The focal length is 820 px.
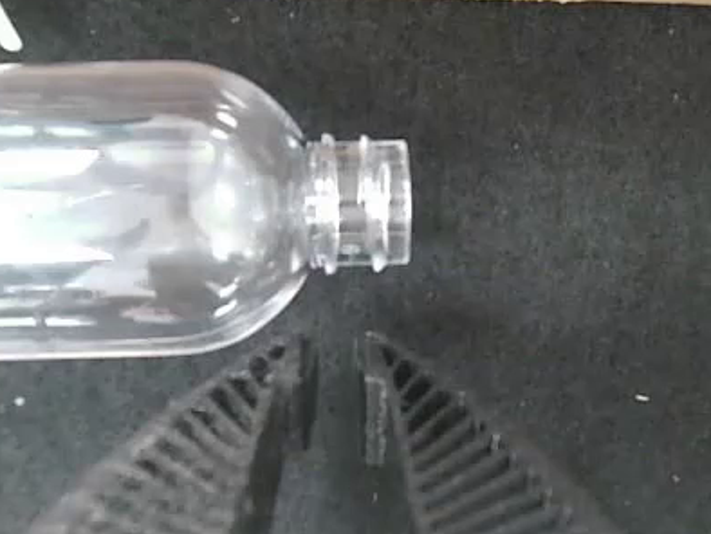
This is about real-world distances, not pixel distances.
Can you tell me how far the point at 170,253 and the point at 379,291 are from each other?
45 millimetres

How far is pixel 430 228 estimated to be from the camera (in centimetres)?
16.0

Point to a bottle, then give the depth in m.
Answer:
(53, 215), 0.132 m

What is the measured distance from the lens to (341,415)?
0.526ft

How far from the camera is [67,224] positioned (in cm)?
13.2

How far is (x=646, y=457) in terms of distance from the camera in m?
0.16

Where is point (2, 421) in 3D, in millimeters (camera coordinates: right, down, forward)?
(-66, 29, 160)

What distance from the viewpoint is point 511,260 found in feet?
0.52

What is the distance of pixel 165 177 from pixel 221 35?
4.5 centimetres

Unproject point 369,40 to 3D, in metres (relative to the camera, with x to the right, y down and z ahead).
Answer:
(0.003, -0.045, 0.160)

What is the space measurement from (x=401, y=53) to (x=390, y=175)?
39 millimetres

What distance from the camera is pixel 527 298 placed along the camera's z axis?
0.523 feet

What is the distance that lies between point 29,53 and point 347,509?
10.8 cm

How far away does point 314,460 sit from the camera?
16.1 cm

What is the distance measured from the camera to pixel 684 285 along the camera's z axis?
158mm
